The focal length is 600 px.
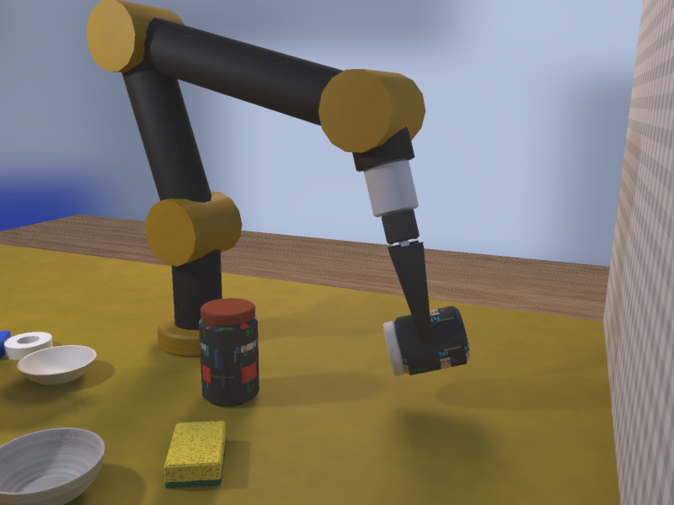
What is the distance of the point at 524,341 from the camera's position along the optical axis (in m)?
1.00

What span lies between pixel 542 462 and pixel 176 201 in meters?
0.60

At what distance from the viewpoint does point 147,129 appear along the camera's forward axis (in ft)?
2.93

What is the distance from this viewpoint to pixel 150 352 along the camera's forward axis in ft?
3.09

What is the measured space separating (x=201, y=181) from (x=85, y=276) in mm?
578

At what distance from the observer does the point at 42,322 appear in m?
1.06

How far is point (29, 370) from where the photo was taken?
2.766 feet

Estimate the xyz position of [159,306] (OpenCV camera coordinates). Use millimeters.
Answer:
(-340, 104, 1150)

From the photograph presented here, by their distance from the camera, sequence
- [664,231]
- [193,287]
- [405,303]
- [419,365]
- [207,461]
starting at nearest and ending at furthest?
[664,231] < [207,461] < [419,365] < [193,287] < [405,303]

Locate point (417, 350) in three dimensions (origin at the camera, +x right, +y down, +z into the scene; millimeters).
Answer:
(100, 122, 745)

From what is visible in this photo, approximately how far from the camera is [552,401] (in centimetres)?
80.0

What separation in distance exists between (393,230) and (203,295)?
1.144 feet

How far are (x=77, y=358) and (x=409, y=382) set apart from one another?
48.7 centimetres

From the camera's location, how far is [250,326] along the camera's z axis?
0.76 meters

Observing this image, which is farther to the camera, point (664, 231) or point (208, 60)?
point (208, 60)

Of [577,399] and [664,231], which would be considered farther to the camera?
[577,399]

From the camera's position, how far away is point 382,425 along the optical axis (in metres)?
0.73

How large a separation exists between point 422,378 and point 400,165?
314mm

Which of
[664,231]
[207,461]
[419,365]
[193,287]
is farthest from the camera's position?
[193,287]

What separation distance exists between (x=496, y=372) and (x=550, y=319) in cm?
27.7

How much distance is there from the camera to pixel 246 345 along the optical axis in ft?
2.50

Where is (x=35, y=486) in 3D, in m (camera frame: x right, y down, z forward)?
(-0.304, 0.236, 0.606)
